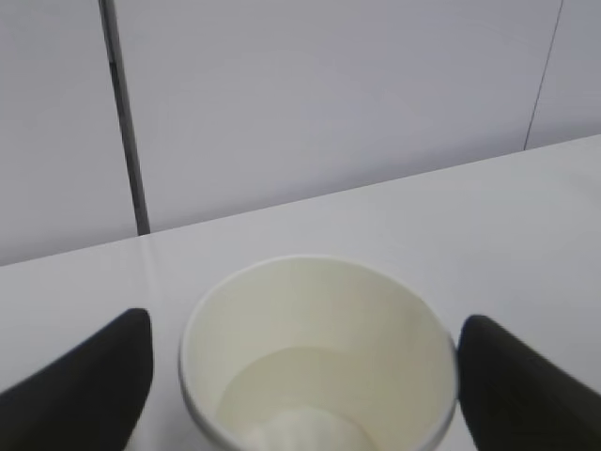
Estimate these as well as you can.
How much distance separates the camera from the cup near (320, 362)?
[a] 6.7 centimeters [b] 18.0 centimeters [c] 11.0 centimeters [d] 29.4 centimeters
b
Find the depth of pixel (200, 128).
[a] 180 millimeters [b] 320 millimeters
b
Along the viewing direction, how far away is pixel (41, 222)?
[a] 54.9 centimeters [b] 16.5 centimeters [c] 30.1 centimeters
c
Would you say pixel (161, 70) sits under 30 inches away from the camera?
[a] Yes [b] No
a
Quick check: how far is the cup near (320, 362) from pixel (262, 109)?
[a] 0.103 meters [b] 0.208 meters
b
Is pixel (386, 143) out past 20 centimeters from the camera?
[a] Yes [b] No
a
